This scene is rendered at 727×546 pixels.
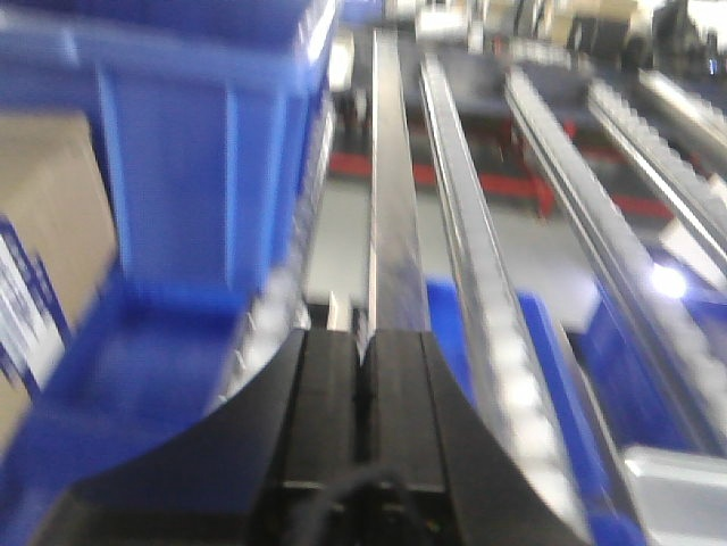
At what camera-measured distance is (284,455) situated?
0.08m

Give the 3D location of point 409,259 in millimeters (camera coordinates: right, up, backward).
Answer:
(46, -8, -440)

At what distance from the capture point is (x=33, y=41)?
0.931 feet

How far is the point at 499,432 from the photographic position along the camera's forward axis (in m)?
0.34

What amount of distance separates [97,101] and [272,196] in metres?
0.11

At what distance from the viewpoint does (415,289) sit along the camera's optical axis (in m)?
0.41

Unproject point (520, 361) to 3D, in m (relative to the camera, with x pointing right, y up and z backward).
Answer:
(0.117, -0.077, -0.389)

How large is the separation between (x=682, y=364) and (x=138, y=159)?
0.41 meters

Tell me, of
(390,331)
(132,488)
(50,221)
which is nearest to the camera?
(132,488)

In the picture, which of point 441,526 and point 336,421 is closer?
point 441,526

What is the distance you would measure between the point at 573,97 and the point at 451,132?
0.41 m

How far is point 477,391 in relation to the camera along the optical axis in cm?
37.4

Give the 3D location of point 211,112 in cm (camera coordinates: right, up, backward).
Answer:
(-7.7, 7.6, -31.3)

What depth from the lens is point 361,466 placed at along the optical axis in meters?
0.08

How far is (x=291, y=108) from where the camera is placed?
1.054 feet

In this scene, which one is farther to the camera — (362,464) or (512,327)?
(512,327)

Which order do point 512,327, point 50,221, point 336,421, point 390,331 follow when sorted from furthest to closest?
point 512,327 → point 50,221 → point 390,331 → point 336,421

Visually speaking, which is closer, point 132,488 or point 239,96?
point 132,488

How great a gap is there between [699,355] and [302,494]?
1.474ft

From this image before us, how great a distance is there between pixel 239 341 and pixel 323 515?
31.1cm

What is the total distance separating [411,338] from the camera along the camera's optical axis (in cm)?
11.4

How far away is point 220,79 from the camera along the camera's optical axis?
11.77 inches

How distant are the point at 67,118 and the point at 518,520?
32.6cm
